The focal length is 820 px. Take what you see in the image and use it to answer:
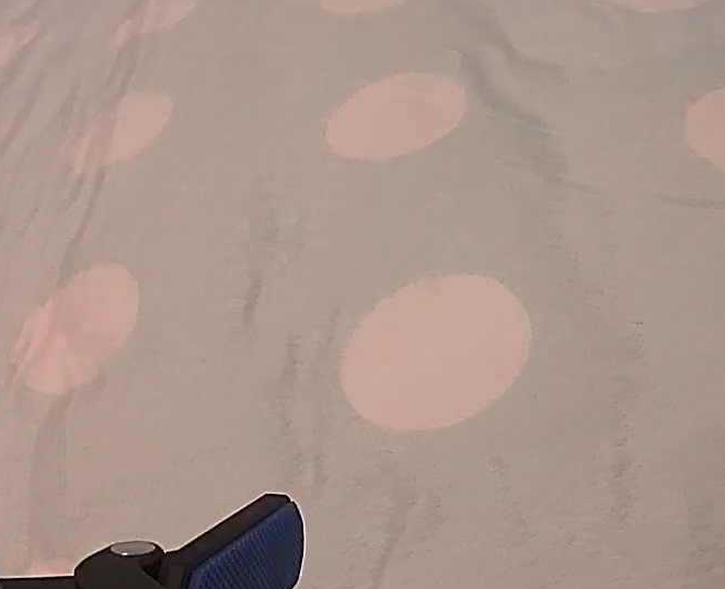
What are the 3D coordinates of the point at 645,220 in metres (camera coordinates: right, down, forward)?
(0.115, -0.031, 0.315)

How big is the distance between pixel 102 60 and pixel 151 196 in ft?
0.632

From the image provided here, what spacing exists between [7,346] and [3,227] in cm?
10.1

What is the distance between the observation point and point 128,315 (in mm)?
365

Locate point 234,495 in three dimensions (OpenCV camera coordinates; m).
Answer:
(-0.048, 0.072, 0.287)

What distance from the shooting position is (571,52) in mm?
405

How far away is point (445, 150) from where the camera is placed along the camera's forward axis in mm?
377

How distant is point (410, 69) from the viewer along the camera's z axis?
432mm

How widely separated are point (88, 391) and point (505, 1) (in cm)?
31.8

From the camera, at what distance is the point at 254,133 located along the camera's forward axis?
1.411ft

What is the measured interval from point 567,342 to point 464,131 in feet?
0.451

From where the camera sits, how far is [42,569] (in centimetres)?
29.0

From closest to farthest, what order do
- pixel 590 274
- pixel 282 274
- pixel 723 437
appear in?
1. pixel 723 437
2. pixel 590 274
3. pixel 282 274

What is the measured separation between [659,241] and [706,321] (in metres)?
0.044

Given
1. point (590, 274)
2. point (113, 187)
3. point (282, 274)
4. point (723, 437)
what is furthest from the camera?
point (113, 187)

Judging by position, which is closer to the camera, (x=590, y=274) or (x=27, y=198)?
(x=590, y=274)

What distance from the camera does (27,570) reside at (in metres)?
0.292

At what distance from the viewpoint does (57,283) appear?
397mm

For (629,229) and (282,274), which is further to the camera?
(282,274)

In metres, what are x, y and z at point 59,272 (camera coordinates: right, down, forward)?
(-0.159, -0.012, 0.401)

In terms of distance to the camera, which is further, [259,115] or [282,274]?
[259,115]

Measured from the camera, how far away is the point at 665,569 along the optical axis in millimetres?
223

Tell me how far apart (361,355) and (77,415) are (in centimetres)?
13.1
